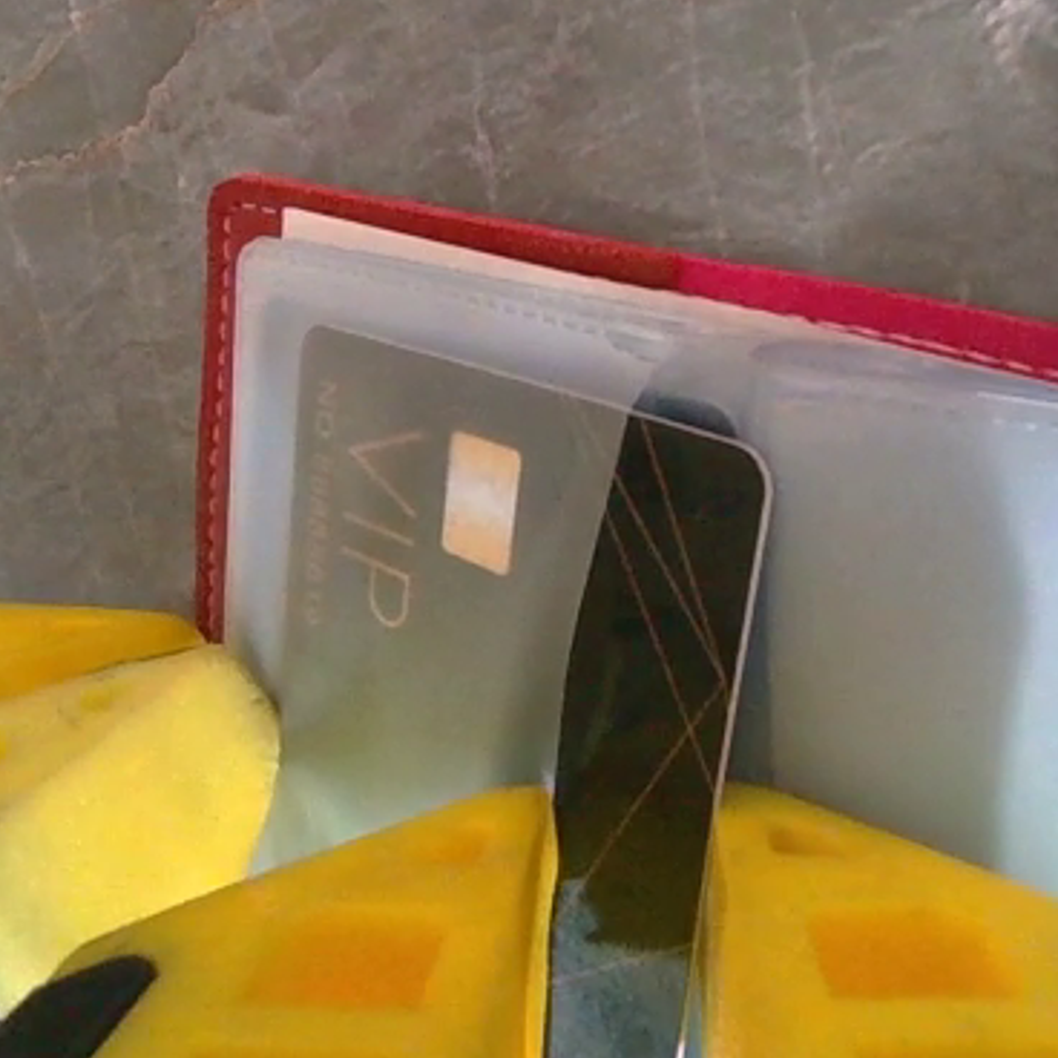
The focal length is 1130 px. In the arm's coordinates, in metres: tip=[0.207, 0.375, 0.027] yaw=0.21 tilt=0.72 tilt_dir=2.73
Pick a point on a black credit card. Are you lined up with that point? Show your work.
Black credit card: at (682, 602)
Where the gripper would land if it went straight down: (625, 838)
Gap right in the image ≈ 0.007 m
Gap up in the image ≈ 0.021 m
Image right, in the arm's axes = (cos(yaw), sin(yaw)) = (cos(0.21), sin(0.21)) = (0.978, 0.208)
Image up, in the arm's axes = (-sin(yaw), cos(yaw)) = (-0.208, 0.978)
Move = gap right × image right + gap up × image up = 0.007 × (0.978, 0.208) + 0.021 × (-0.208, 0.978) = (0.002, 0.022) m
Target = tip + move = (0.207, 0.375) + (0.002, 0.022) = (0.209, 0.397) m
Distance to move = √(0.002² + 0.022²) = 0.022 m
Lined up (within 0.02 m)? 0.022 ≥ 0.02, so no
